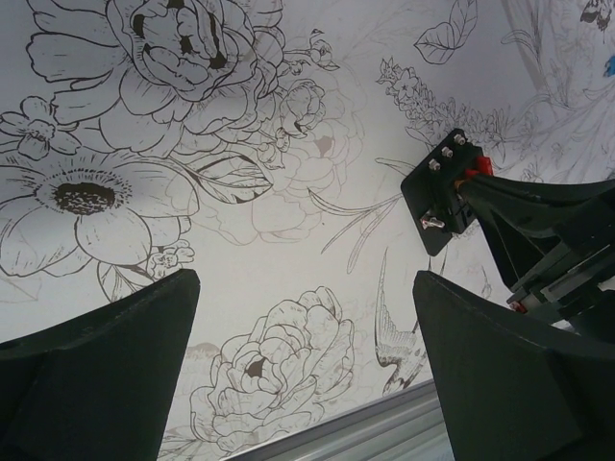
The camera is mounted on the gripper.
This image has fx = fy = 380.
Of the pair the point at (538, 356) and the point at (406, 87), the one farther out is the point at (406, 87).
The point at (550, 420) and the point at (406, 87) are 22 centimeters apart.
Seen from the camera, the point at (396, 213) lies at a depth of 28 centimeters.
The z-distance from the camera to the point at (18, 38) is 14 centimeters.
